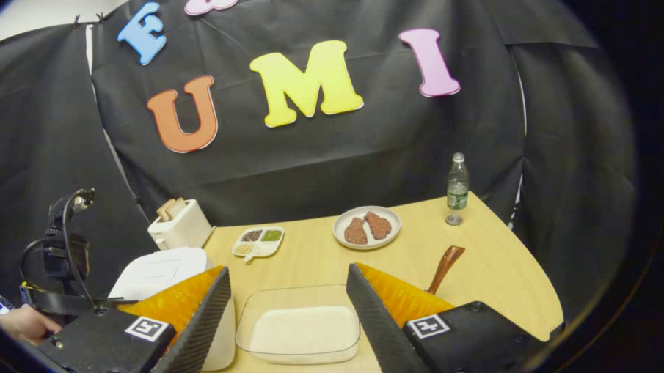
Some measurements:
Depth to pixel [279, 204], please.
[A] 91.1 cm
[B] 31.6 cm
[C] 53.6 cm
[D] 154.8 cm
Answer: [A]
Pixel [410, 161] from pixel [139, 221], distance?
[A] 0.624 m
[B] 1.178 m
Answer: [B]
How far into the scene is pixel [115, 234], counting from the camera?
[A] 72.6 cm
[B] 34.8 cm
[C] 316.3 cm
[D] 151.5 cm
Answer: [A]
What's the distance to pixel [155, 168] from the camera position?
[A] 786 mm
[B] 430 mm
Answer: [A]
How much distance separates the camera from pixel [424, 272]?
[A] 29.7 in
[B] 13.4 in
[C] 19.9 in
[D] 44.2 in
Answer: [C]
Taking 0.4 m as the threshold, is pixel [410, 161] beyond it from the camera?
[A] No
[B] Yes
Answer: [B]
